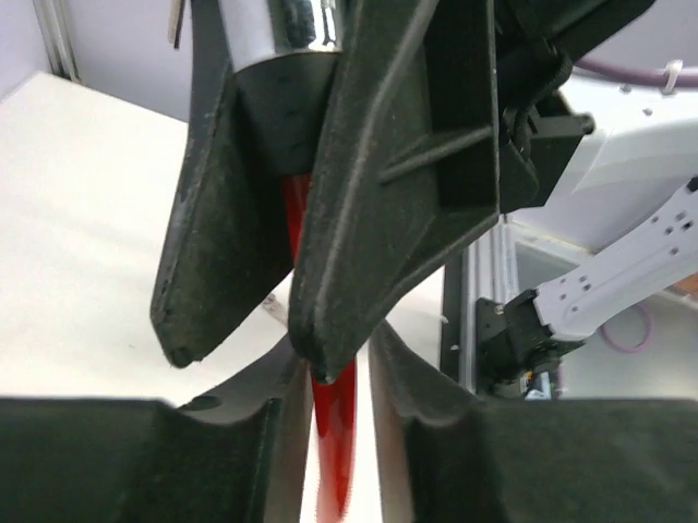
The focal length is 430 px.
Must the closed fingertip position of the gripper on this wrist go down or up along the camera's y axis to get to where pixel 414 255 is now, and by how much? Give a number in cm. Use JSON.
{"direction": "up", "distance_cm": 2.1}

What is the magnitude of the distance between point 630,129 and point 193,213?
0.790 ft

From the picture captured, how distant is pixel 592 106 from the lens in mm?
228

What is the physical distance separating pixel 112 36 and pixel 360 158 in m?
0.771

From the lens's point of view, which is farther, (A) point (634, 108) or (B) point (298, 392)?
(A) point (634, 108)

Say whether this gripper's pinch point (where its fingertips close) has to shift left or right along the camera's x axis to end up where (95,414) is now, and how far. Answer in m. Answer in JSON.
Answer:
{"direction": "left", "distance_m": 0.017}

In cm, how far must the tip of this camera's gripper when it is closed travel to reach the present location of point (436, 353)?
47.1

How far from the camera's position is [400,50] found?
0.241 ft

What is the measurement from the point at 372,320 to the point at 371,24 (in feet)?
0.176

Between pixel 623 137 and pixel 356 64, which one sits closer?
pixel 356 64

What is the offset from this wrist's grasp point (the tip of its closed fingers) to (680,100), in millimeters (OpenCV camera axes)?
(187, -112, 84)

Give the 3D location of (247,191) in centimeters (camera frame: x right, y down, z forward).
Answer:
(-2.1, -1.5, 8.6)

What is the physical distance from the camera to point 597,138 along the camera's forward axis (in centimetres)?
22.1

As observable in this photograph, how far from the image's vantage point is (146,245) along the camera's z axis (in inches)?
21.49

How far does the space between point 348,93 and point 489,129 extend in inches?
1.88

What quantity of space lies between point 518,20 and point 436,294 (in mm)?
505

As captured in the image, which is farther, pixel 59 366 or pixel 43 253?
pixel 43 253

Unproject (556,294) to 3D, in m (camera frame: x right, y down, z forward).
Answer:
(0.227, 0.030, 0.468)

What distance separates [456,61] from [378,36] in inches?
1.33

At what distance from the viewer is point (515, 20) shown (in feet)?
0.560

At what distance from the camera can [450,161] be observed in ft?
0.357

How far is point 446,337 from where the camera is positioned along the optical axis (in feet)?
2.038

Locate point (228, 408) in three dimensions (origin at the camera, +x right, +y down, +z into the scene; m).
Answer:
(-0.021, 0.023, 0.070)

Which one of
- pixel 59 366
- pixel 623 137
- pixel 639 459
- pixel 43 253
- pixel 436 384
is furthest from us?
pixel 43 253

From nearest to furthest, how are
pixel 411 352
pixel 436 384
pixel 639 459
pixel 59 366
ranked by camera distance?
pixel 639 459
pixel 436 384
pixel 411 352
pixel 59 366

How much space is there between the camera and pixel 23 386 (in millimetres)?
420

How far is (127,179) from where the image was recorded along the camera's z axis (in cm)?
59.2
